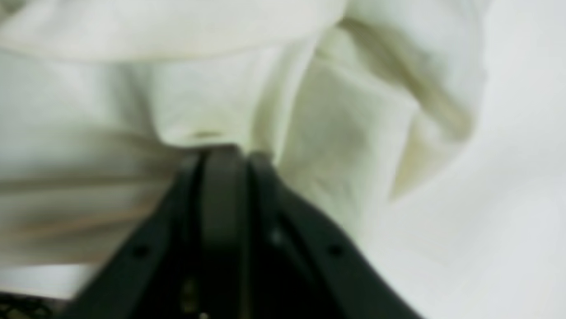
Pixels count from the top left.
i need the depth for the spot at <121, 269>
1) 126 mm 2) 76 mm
2)
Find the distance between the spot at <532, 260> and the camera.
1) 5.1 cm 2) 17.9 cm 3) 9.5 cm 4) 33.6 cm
2)
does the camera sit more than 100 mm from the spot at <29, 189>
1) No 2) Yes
2)
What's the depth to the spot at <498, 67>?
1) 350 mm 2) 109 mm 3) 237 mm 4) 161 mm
4)
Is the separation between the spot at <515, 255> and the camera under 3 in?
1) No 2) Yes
1)
